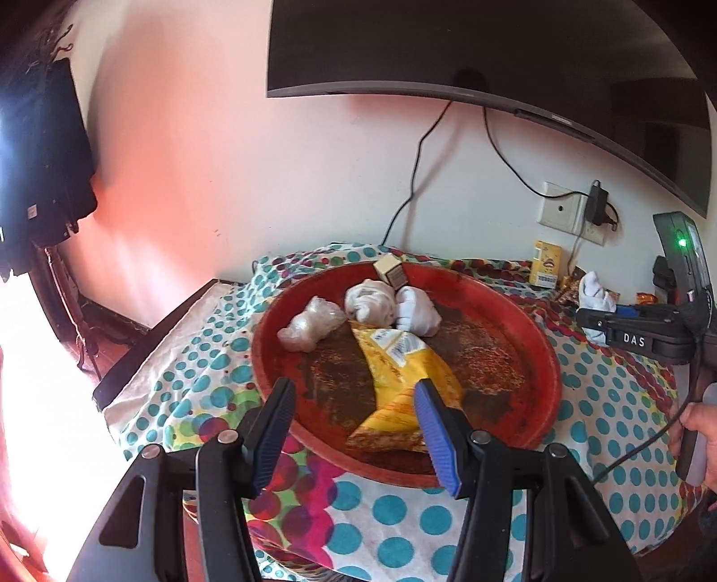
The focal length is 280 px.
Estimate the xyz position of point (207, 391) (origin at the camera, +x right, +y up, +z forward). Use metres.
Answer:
(-0.141, -0.079, 0.230)

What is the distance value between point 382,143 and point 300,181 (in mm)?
186

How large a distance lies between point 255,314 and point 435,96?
415 mm

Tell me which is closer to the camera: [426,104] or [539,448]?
[539,448]

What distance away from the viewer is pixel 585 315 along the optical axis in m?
0.191

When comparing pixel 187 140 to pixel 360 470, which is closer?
pixel 360 470

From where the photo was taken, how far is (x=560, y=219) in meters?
0.395

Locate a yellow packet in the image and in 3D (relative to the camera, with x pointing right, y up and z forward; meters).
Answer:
[403, 376], at (0.036, -0.048, 0.193)

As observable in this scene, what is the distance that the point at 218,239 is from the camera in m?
0.649

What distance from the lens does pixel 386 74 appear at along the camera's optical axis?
0.939ft

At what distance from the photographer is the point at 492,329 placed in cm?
33.1

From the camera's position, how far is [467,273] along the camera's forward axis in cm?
45.5

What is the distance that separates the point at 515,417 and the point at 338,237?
0.466 meters

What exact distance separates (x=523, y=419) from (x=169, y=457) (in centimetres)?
27.6

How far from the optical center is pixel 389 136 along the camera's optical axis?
1.390 feet

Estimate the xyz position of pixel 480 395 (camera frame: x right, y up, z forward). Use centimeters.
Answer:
(12.6, -8.6, 24.4)

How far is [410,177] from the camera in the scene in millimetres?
455

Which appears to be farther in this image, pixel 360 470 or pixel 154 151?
pixel 154 151
